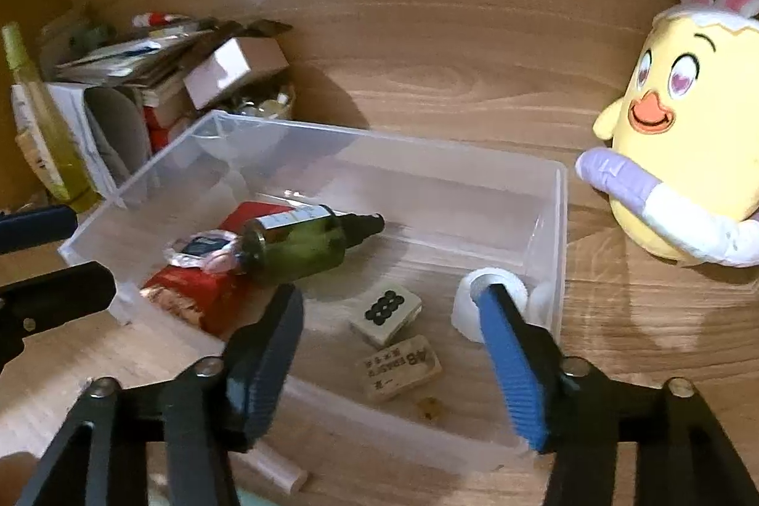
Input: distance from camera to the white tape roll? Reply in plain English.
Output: 0.194 m, roughly.
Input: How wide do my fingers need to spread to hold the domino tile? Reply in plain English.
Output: Looks like 0.036 m.
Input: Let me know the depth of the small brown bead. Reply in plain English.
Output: The depth is 0.170 m.
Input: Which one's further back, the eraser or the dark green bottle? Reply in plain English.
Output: The dark green bottle is deeper.
